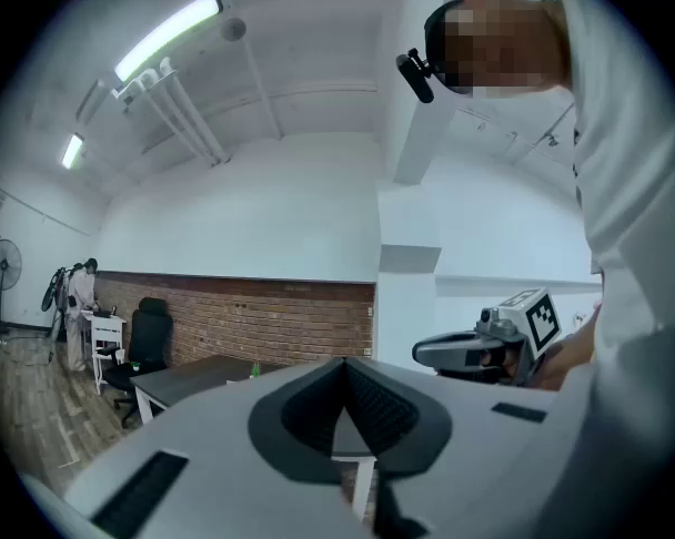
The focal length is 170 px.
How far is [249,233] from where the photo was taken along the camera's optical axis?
52.46 inches

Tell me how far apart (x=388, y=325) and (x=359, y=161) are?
4.895 feet

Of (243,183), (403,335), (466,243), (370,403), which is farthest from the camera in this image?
(243,183)

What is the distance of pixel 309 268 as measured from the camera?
122.4cm

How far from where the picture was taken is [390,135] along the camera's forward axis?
108.5 cm

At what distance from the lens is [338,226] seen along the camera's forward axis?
1.294 m

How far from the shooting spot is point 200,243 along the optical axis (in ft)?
4.450

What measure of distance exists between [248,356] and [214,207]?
1.467 metres

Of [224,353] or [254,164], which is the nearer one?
[224,353]

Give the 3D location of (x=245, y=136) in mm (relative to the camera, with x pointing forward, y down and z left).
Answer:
(1648, -1674, 1155)

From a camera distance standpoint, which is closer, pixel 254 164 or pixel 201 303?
pixel 201 303

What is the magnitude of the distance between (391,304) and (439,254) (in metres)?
0.468

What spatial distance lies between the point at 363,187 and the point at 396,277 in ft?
2.748

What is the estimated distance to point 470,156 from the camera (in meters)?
1.465

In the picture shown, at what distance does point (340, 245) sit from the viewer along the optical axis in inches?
49.45

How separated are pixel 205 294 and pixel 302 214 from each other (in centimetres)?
120.1

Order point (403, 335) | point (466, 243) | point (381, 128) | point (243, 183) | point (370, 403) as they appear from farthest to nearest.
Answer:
1. point (243, 183)
2. point (381, 128)
3. point (466, 243)
4. point (403, 335)
5. point (370, 403)

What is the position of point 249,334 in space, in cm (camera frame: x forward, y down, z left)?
(126.5, 54.3, 74.3)

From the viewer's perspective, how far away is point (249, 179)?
1.502m

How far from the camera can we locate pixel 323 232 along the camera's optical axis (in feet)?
4.229

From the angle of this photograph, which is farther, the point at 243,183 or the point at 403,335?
the point at 243,183

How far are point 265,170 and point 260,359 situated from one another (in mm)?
1794

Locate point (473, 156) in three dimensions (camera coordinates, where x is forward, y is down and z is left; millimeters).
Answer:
(1464, -1377, -1631)
